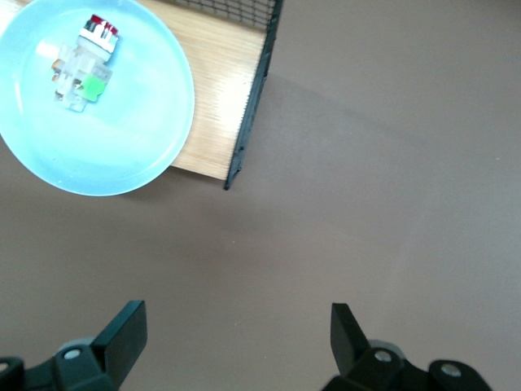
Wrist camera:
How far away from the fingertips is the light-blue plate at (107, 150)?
around 23.1 centimeters
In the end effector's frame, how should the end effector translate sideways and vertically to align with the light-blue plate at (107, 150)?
left: 14.1 centimeters, then up: 8.8 centimeters
